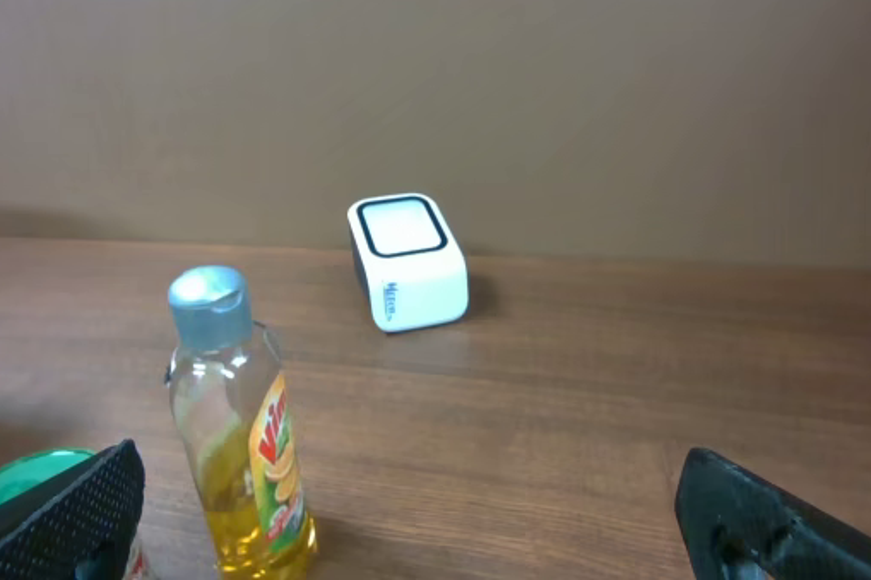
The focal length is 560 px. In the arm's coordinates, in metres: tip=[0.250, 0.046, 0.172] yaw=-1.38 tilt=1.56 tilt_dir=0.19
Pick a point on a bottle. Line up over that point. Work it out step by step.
Bottle: pixel (228, 384)
Where the gripper would land: below the image
Gap right in the image ≈ -0.077 m
Gap up in the image ≈ 0.114 m
Image right, in the arm's axes = (cos(yaw), sin(yaw)) = (cos(-1.38), sin(-1.38)) = (0.190, -0.982)
Image up, in the arm's axes = (-sin(yaw), cos(yaw)) = (0.982, 0.190)
Move = gap right · image right + gap up · image up = -0.077 · (0.190, -0.982) + 0.114 · (0.982, 0.190) = (0.097, 0.097) m
Target = tip + move = (0.250, 0.046) + (0.097, 0.097) = (0.347, 0.143) m
Distance to move = √(0.097² + 0.097²) = 0.137 m
Lined up already (within 0.02 m)? 0.137 ≥ 0.02, so no
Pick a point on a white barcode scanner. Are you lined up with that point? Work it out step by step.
White barcode scanner: pixel (409, 260)
Where the gripper would land: below the image
Gap right in the image ≈ -0.006 m
Gap up in the image ≈ 0.369 m
Image right, in the arm's axes = (cos(yaw), sin(yaw)) = (cos(-1.38), sin(-1.38)) = (0.190, -0.982)
Image up, in the arm's axes = (-sin(yaw), cos(yaw)) = (0.982, 0.190)
Move = gap right · image right + gap up · image up = -0.006 · (0.190, -0.982) + 0.369 · (0.982, 0.190) = (0.361, 0.076) m
Target = tip + move = (0.250, 0.046) + (0.361, 0.076) = (0.611, 0.122) m
Distance to move = √(0.361² + 0.076²) = 0.369 m
Lined up (within 0.02 m)? 0.369 ≥ 0.02, so no
